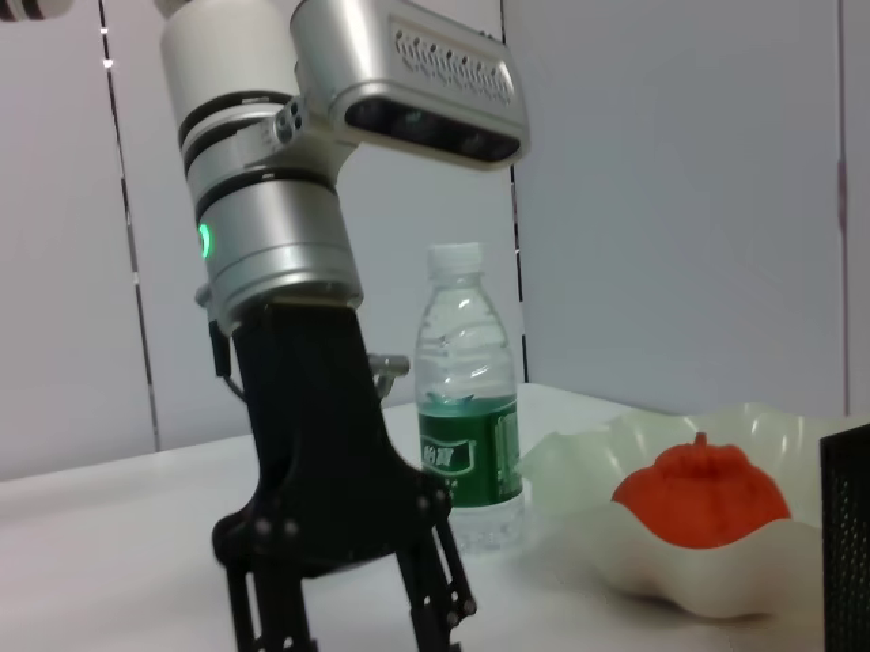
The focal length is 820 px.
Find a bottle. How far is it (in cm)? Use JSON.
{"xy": [464, 360], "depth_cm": 47.0}
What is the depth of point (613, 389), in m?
0.830
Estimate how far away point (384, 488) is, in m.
0.275
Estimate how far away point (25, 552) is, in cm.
54.0
